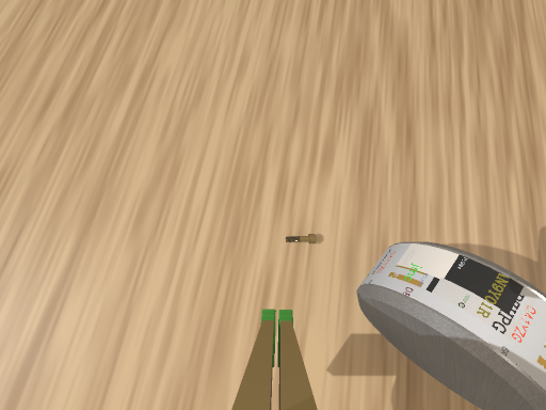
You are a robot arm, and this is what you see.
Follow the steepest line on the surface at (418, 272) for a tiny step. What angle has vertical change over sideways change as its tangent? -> 54°
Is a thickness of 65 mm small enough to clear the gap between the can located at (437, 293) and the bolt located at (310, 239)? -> No
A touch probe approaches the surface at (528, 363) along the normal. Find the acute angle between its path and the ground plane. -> 89°
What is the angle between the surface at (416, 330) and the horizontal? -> 90°
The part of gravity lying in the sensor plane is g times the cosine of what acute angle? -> 71°
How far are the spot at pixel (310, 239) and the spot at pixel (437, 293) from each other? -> 83 mm
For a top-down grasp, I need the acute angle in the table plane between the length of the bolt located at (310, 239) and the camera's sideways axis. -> 2°
